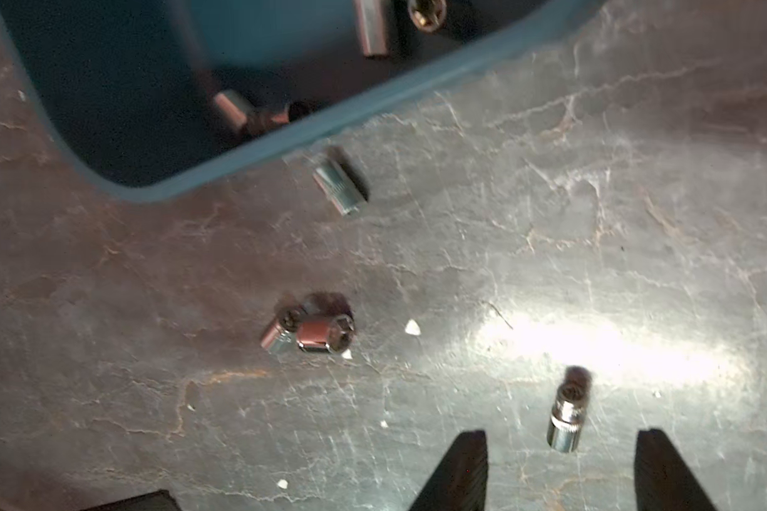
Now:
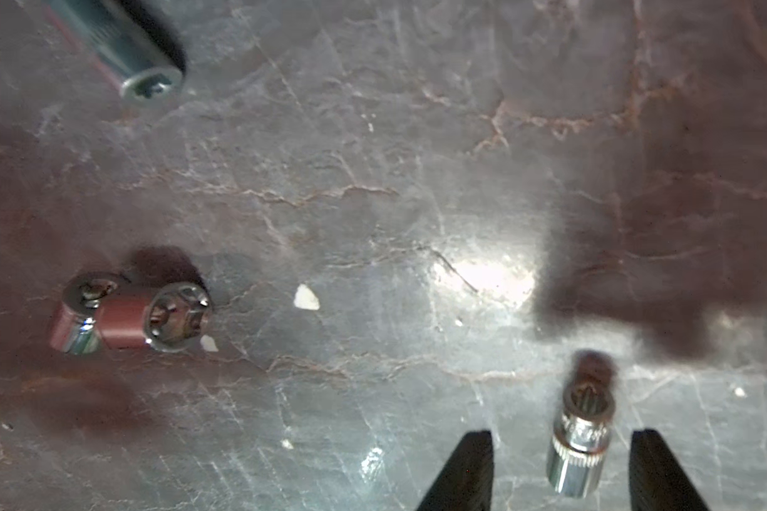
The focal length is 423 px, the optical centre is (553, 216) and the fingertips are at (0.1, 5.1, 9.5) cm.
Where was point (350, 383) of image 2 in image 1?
[432, 382]
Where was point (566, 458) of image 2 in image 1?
[560, 428]
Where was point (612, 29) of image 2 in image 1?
[586, 201]
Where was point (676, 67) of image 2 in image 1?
[616, 220]
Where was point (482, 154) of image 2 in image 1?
[520, 254]
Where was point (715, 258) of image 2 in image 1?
[640, 316]
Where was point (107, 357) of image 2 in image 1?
[277, 360]
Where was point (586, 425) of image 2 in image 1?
[570, 406]
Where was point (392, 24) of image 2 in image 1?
[480, 189]
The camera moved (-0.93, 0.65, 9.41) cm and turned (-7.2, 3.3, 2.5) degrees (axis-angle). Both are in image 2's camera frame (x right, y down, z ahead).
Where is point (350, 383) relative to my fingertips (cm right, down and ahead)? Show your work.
Match in image 1: (432, 382)
Lens distortion: small
Corrected for the turn = (432, 382) rotated by (7.2, -3.3, -2.5) degrees = (417, 331)
Shift in x = 417 − 350 = 67 px
Pixels from centre = 417 − 553 = -136 px
Depth = (focal length × move right − pixels from centre × move ahead) ÷ shift = (423 × (-0.93) − (-136) × 9.41) ÷ 67 = (-393.39 − (-1279.76)) ÷ 67 = 886.37 ÷ 67 = 13.2 cm
Right of the camera ≈ -6.3 cm
Down from the camera ≈ 4.9 cm
From the fingertips = (right, down, depth) − fingertips = (-6.3, 4.9, 13.2) − (0.1, 5.1, 9.5) = (-6.4, -0.2, 3.7) cm
Between the fingers? no
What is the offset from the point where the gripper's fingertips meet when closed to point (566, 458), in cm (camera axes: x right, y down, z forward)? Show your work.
Match in image 1: (560, 428)
Lens distortion: small, but non-square pixels can throw off triangulation
Depth ≈ 10.9 cm
Right of the camera ≈ 0.3 cm
Down from the camera ≈ 5.8 cm
From the fingertips = (right, down, depth) − fingertips = (0.3, 5.8, 10.9) − (0.1, 5.1, 9.5) = (0.2, 0.7, 1.4) cm
Between the fingers? maybe
